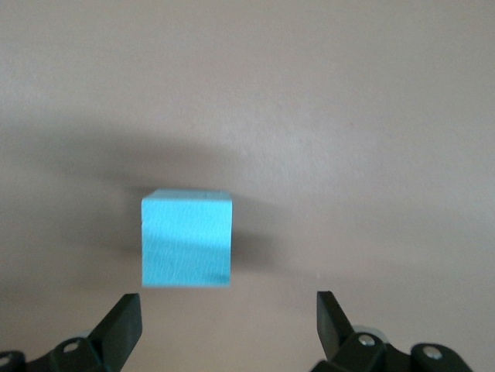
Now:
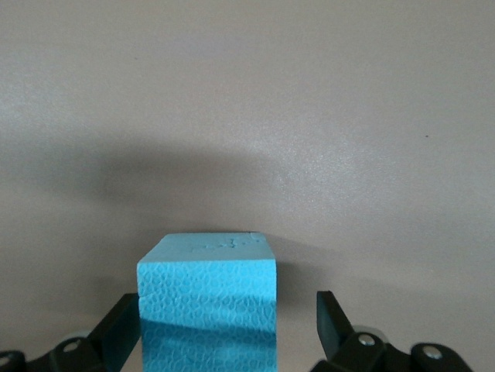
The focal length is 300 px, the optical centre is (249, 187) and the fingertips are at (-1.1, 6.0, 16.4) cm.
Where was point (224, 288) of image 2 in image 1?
[202, 217]
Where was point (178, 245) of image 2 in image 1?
[168, 194]
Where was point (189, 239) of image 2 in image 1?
[174, 192]
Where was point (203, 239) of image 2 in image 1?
[185, 192]
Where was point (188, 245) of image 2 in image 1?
[174, 195]
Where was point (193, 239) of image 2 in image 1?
[178, 192]
